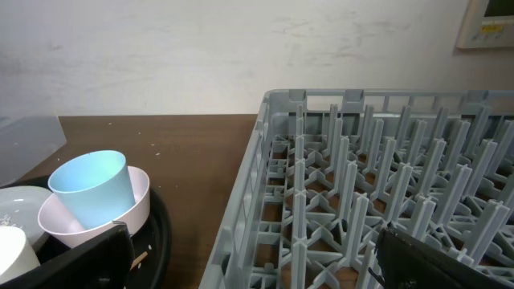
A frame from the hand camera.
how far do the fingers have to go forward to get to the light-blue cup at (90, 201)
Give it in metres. about 0.140 metres
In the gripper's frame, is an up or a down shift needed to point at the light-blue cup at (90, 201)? down
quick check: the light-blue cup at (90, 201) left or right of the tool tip left
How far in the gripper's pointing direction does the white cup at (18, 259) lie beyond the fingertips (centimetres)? about 6.9 centimetres
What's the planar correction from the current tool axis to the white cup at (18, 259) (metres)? left by 0.180 metres and down by 0.091 metres
